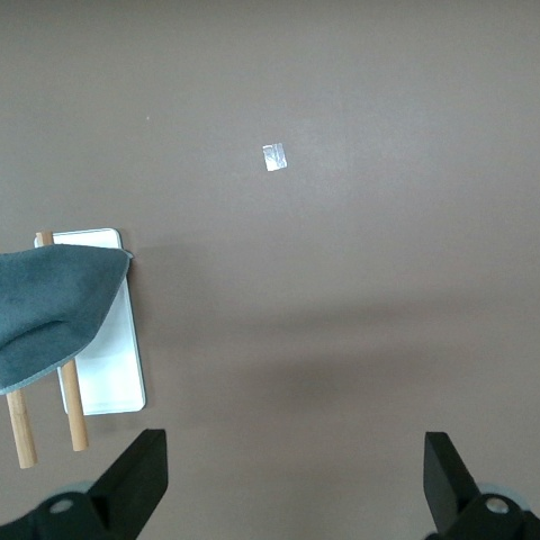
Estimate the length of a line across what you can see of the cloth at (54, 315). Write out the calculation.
Actual size: about 12.4 cm
Endpoints: (45, 246), (61, 363)
Apparent size = sqrt((61 - 45)^2 + (363 - 246)^2) = 118 px
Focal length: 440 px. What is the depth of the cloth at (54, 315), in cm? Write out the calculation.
Distance = focal length * actual size / apparent size = 440 * 12.4 / 118 = 46.2 cm
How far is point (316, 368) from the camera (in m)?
0.569
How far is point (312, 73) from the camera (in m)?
0.523
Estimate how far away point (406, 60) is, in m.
0.519
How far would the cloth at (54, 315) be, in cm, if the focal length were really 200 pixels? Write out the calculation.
Distance = focal length * actual size / apparent size = 200 * 12.4 / 118 = 21.0 cm
